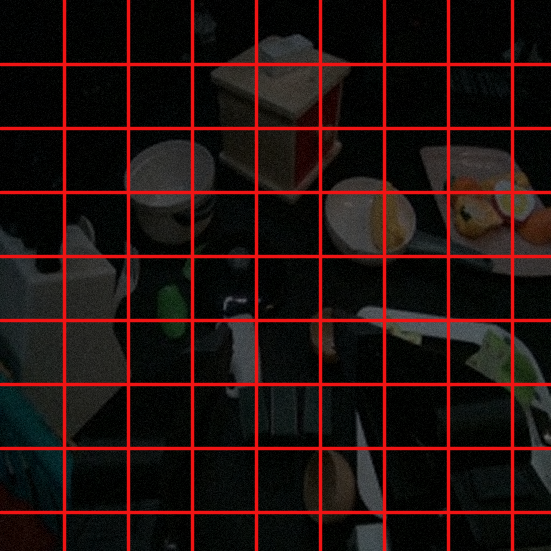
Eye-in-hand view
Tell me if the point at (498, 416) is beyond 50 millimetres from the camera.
Yes.
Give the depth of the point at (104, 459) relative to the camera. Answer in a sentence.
In camera coordinates, the point at (104, 459) has a depth of 69 millimetres.
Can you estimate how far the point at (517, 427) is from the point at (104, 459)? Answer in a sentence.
The estimated distance from the point at (517, 427) to the point at (104, 459) is 88 millimetres.
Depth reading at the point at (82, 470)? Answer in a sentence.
From where the picture was taken, the point at (82, 470) is about 69 millimetres away.
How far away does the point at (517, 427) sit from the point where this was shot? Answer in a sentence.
The point at (517, 427) appears at a camera distance of 72 millimetres.
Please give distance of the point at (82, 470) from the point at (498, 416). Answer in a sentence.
The distance separating the point at (82, 470) and the point at (498, 416) is roughly 88 millimetres.
